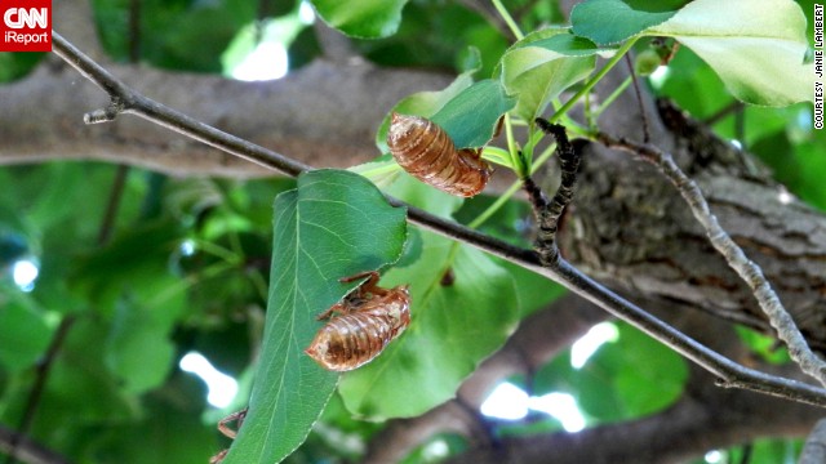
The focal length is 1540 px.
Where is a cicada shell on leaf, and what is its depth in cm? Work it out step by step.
Pixel: (360, 325)
Opposite edges: (318, 362), (405, 285)
Span in the image = sqrt((405 - 318)**2 + (362 - 285)**2) = 116 px
Actual span ~ 2.7 cm
Distance = focal length * actual span / span in the image = 1540 * 2.7 / 116 = 35.8 cm
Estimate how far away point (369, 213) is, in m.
0.353
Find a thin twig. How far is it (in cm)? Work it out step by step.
Pixel: (560, 195)
Opposite edges: (547, 264), (563, 126)
Span in the image = sqrt((563 - 547)**2 + (264 - 126)**2) = 139 px
Actual span ~ 3.1 cm
Distance = focal length * actual span / span in the image = 1540 * 3.1 / 139 = 34.3 cm
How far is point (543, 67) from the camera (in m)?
0.371
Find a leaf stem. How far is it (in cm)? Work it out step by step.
Pixel: (593, 80)
Opposite edges: (550, 121), (635, 38)
Span in the image = sqrt((635 - 550)**2 + (121 - 38)**2) = 119 px
Actual span ~ 2.8 cm
Distance = focal length * actual span / span in the image = 1540 * 2.8 / 119 = 36.2 cm
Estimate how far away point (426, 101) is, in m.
0.427
